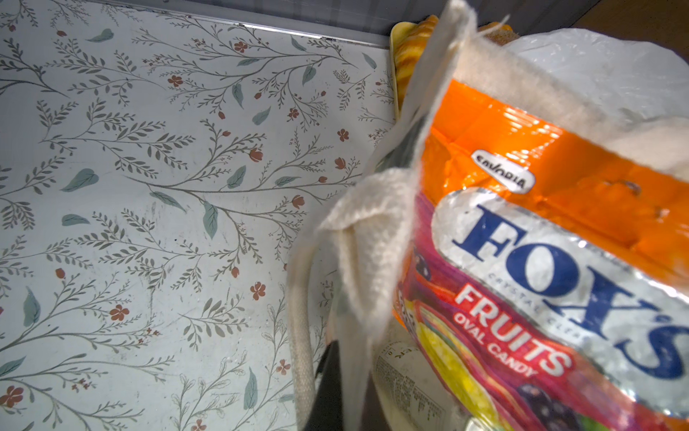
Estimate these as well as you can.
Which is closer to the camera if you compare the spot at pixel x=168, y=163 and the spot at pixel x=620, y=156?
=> Closer: the spot at pixel x=620, y=156
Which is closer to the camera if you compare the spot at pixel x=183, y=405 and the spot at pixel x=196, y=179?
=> Closer: the spot at pixel x=183, y=405
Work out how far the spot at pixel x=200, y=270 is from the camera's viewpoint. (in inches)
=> Maybe 10.1 inches.
